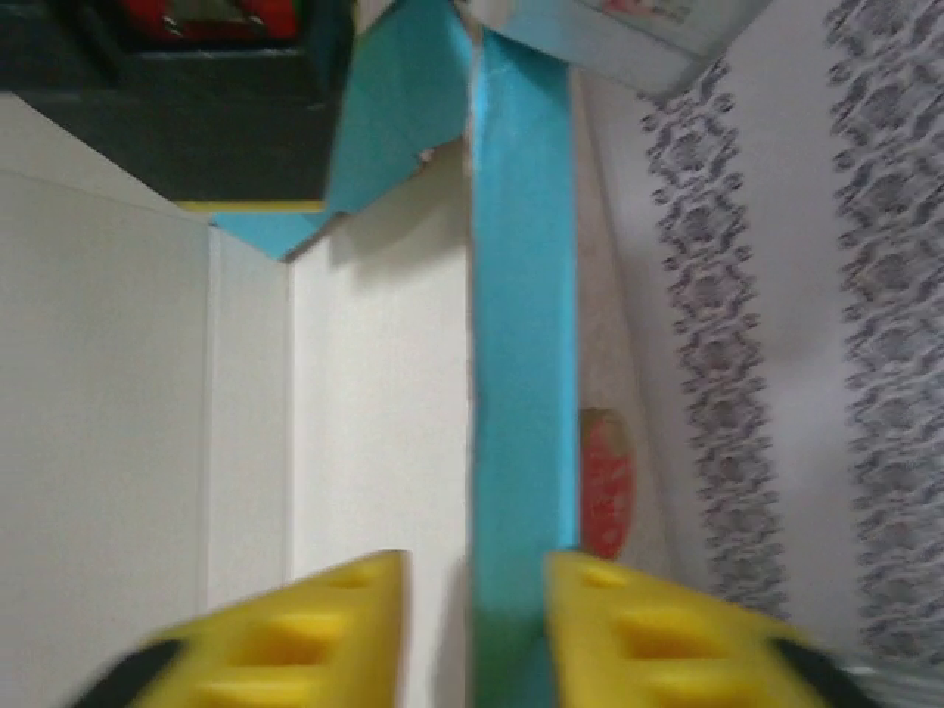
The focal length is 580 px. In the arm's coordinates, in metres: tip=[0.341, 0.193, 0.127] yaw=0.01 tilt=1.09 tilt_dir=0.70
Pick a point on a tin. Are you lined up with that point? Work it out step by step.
Tin: pixel (605, 487)
Where the gripper would land if lowered straight down: (476, 579)
Gap right in the picture ≈ 0.270 m
Gap up in the picture ≈ -0.004 m
Picture right, in the arm's axes = (cos(yaw), sin(yaw)) = (cos(0.01), sin(0.01)) = (1.000, 0.010)
Picture up, in the arm's axes = (-sin(yaw), cos(yaw)) = (-0.010, 1.000)
Move = gap right × picture right + gap up × picture up = 0.270 × (1.000, 0.010) + (-0.004) × (-0.010, 1.000) = (0.270, -0.001) m
New position = tip + move = (0.341, 0.193) + (0.270, -0.001) = (0.611, 0.192) m
Distance to move = √(0.270² + (-0.001)²) = 0.270 m
Lined up (within 0.02 m)? 0.270 ≥ 0.02, so no
